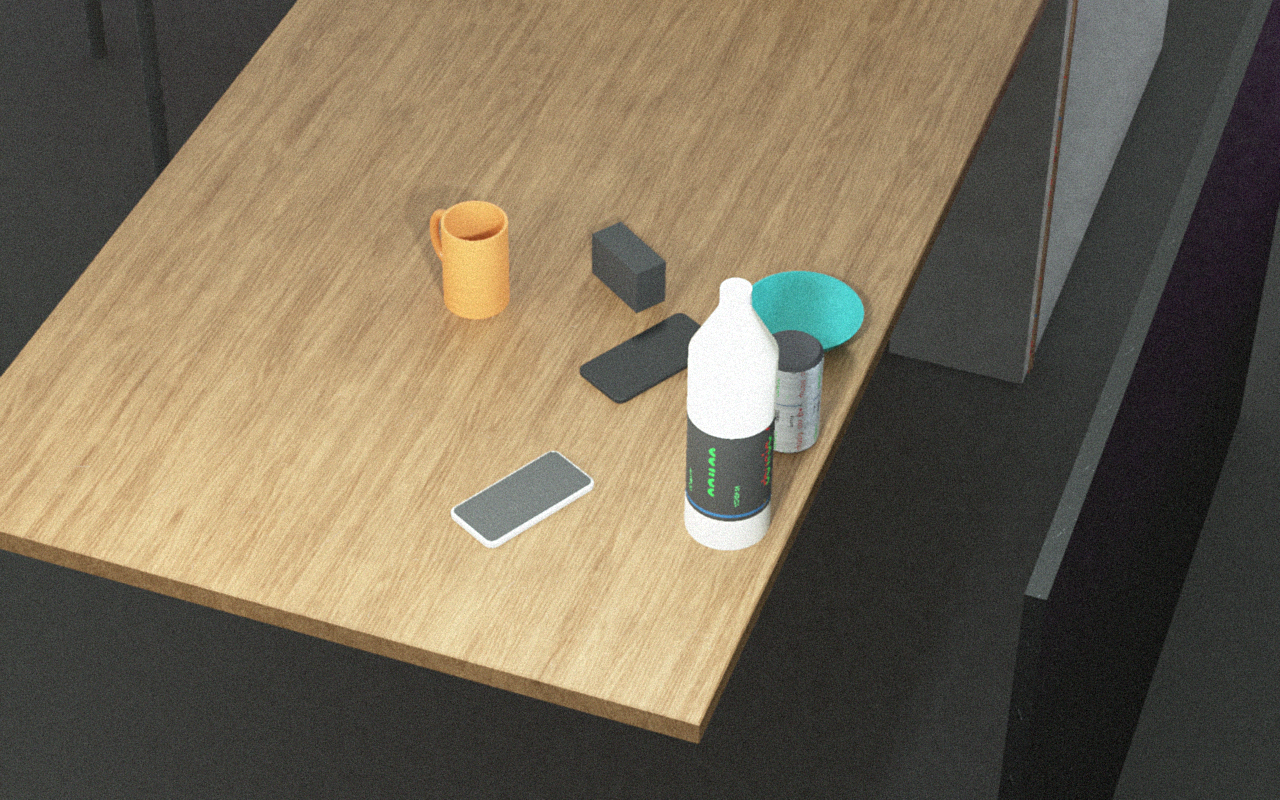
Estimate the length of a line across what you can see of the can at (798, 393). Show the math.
Real span ≈ 13.1 cm
Edge pixels: (797, 330), (799, 451)
Apparent span = √((799 - 797)² + (451 - 330)²) = 121 px
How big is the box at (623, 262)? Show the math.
Real span ≈ 10.8 cm
Edge pixels: (592, 234), (664, 299)
Apparent span = √((664 - 592)² + (299 - 234)²) = 97 px
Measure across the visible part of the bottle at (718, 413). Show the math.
Real span ≈ 8.6 cm
Edge pixels: (687, 412), (774, 416)
Apparent span = √((774 - 687)² + (416 - 412)²) = 87 px
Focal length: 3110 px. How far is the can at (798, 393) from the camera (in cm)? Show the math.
Depth = focal length × real span / apparent span = 3110 × 13.1 / 121 = 336.7 cm
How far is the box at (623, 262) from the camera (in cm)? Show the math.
Depth = focal length × real span / apparent span = 3110 × 10.8 / 97 = 346.3 cm
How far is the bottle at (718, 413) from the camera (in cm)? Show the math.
Depth = focal length × real span / apparent span = 3110 × 8.6 / 87 = 307.4 cm
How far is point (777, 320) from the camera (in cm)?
343.5
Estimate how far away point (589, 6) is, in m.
3.889
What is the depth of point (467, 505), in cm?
320.5
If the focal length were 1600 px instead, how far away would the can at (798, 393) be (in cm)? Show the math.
Depth = focal length × real span / apparent span = 1600 × 13.1 / 121 = 173.2 cm
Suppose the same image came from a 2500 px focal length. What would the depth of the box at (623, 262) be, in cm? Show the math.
Depth = focal length × real span / apparent span = 2500 × 10.8 / 97 = 278.4 cm
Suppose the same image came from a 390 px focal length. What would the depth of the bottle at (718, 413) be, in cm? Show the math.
Depth = focal length × real span / apparent span = 390 × 8.6 / 87 = 38.6 cm
